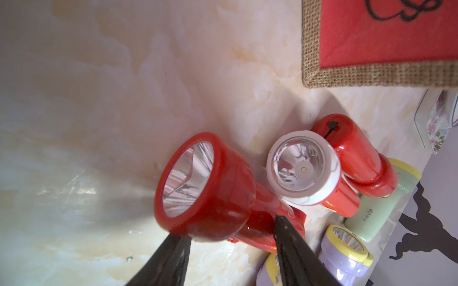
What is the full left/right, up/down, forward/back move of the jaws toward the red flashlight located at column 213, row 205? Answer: 1 centimetre left, 4 centimetres up and 2 centimetres back, relative to the hand.
